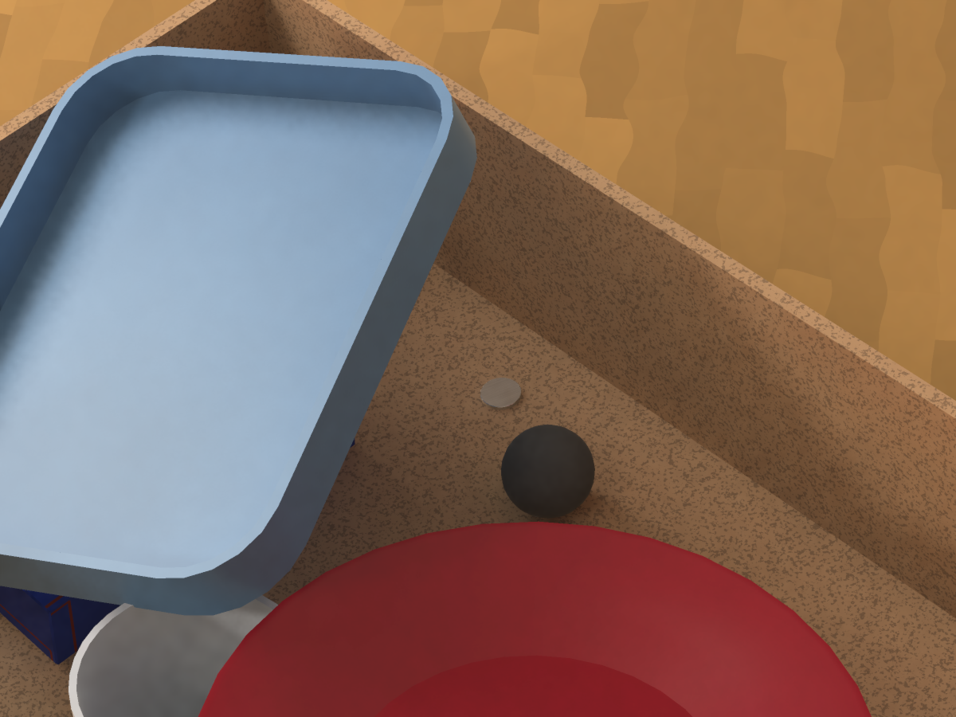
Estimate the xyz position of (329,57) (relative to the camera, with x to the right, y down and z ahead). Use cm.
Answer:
(-6.2, -12.5, 145.4)

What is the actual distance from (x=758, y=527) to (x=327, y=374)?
0.22m

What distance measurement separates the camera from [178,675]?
138.9 centimetres

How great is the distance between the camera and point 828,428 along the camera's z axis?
1436 mm

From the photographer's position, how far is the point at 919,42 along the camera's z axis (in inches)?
66.90

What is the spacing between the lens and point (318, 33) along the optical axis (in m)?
1.57

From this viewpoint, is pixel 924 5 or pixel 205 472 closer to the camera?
pixel 205 472

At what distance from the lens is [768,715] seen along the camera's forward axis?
1.31 m

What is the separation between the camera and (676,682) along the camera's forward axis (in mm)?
1328

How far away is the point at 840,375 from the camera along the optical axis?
1.41 m

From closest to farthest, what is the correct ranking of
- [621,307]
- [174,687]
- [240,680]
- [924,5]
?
[240,680], [174,687], [621,307], [924,5]

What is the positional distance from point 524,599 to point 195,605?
0.13 m

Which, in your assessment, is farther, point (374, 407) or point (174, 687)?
point (374, 407)

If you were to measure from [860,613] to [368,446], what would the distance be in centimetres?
23.2

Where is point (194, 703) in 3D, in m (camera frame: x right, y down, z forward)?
(-0.113, 0.138, 1.404)

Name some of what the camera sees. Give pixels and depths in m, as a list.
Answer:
- tray [207, 311]: 1.427 m

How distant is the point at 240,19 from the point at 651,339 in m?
0.25

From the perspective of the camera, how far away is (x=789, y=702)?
1309 millimetres
